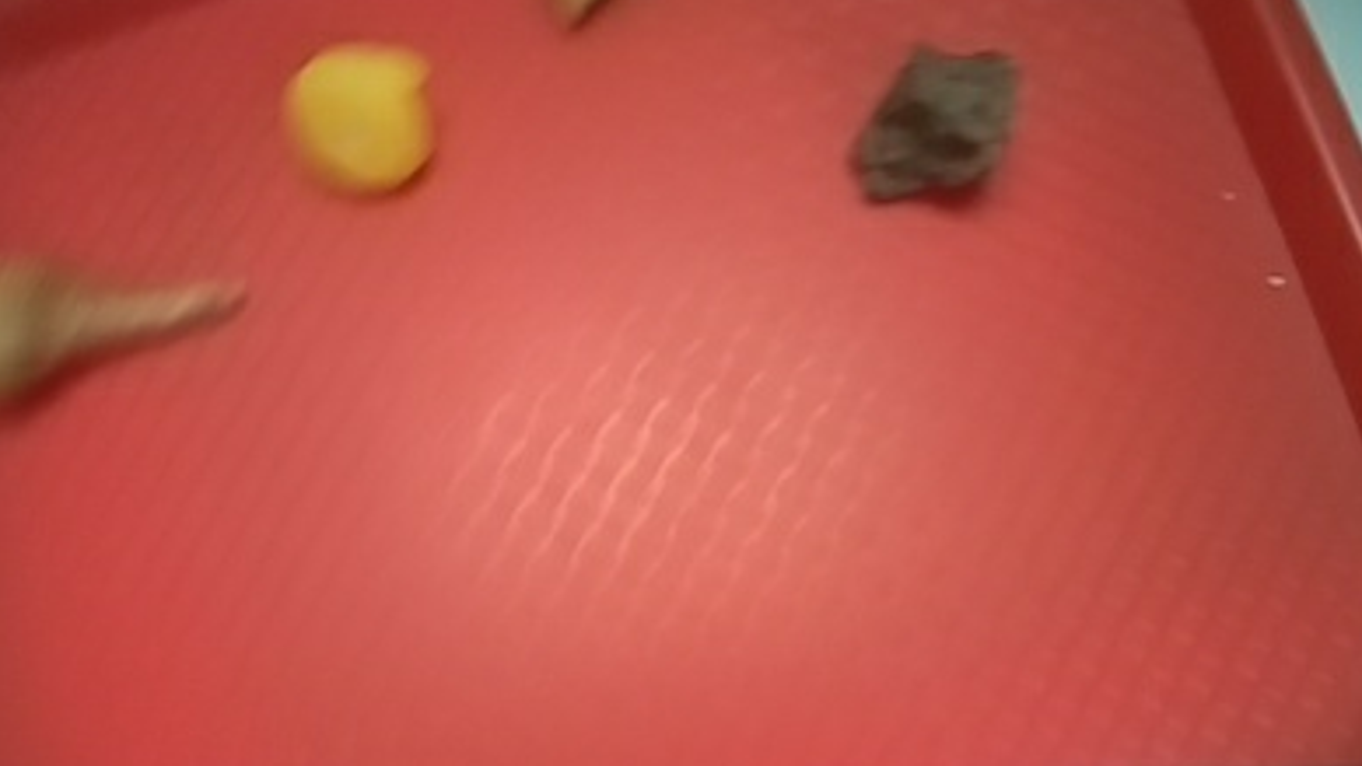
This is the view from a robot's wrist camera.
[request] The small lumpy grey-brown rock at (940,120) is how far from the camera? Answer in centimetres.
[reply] Roughly 24.9 centimetres
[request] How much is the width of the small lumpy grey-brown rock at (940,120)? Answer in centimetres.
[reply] Roughly 3.3 centimetres
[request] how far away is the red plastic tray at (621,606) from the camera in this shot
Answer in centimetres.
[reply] Roughly 26.9 centimetres
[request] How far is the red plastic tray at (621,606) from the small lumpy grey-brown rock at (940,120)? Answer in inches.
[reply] Roughly 5.1 inches
